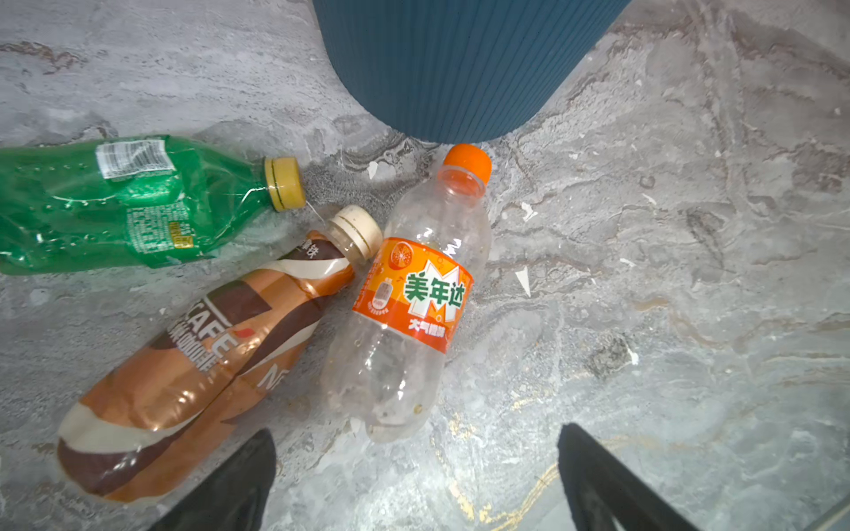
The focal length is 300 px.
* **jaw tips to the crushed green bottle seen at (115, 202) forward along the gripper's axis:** 10 cm.
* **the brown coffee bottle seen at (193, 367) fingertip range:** 10 cm.
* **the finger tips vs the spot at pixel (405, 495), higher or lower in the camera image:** Higher.
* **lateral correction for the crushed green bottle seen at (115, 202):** Left.
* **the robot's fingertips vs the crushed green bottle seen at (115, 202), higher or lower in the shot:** Lower.
